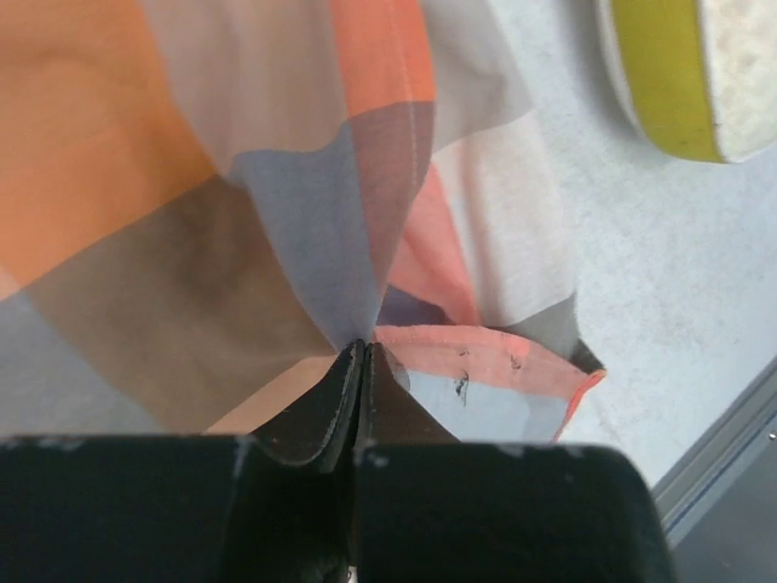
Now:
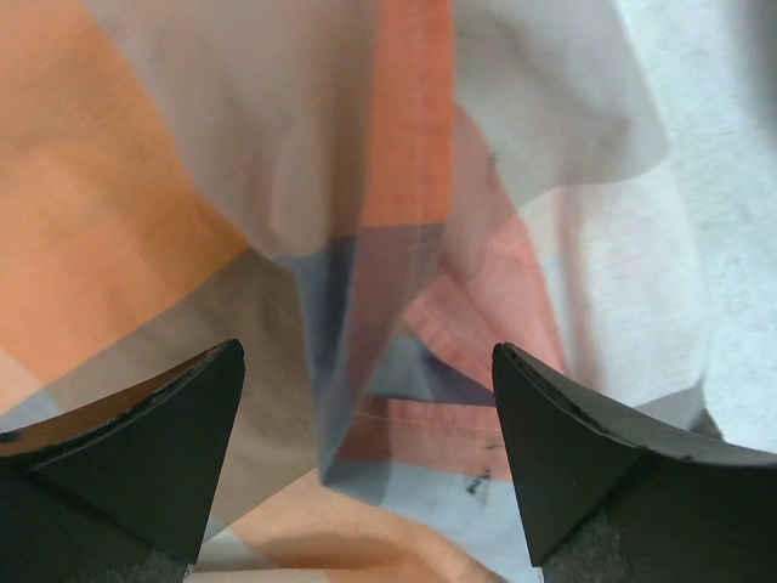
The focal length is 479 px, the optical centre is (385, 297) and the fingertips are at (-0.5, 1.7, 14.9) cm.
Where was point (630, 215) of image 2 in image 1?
[510, 154]
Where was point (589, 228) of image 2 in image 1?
[483, 165]
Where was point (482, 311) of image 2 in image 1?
[408, 234]
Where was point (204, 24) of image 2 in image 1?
out of view
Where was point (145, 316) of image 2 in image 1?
[129, 218]
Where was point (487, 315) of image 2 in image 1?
[411, 237]
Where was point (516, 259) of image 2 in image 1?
[431, 197]
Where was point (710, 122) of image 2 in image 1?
[559, 105]
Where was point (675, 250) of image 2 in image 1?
[542, 183]
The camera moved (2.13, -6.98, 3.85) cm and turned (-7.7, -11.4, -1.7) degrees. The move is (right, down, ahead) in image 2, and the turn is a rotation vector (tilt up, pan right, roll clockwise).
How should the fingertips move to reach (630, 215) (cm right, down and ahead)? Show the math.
Same point in image 1: (510, 154)
Lens distortion: small
Without the rotation = (510, 154) rotated by (7.7, 11.4, 1.7) degrees = (635, 71)
Shift in y = 71 − 215 = -144 px
Pixels from centre = 71 − 297 = -226 px
Depth = (focal length × move down − pixels from centre × move ahead) / shift = (479 × (-6.98) − (-226) × 3.85) / (-144) = (-3343.42 − (-870.1)) / (-144) = -2473.32 / (-144) = 17.2 cm
Right of the camera = (x − centre x) × depth / focal length = (630 − 385) × 17.2 / 479 = 8.8 cm
Down from the camera = (y − centre y) × depth / focal length = (215 − 297) × 17.2 / 479 = -2.9 cm
From the fingertips = (right, down, depth) − fingertips = (8.8, -2.9, 17.2) − (-0.5, 1.7, 14.9) = (9.3, -4.6, 2.3) cm
Between the fingers? no
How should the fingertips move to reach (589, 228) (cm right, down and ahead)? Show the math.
Same point in image 1: (483, 165)
Lens distortion: small
Without the rotation = (483, 165) rotated by (7.7, 11.4, 1.7) degrees = (601, 86)
Shift in y = 86 − 228 = -142 px
Pixels from centre = 86 − 297 = -211 px
Depth = (focal length × move down − pixels from centre × move ahead) / shift = (479 × (-6.98) − (-211) × 3.85) / (-142) = (-3343.42 − (-812.35)) / (-142) = -2531.07 / (-142) = 17.8 cm
Right of the camera = (x − centre x) × depth / focal length = (589 − 385) × 17.8 / 479 = 7.6 cm
Down from the camera = (y − centre y) × depth / focal length = (228 − 297) × 17.8 / 479 = -2.6 cm
From the fingertips = (right, down, depth) − fingertips = (7.6, -2.6, 17.8) − (-0.5, 1.7, 14.9) = (8.1, -4.3, 2.9) cm
Between the fingers? no
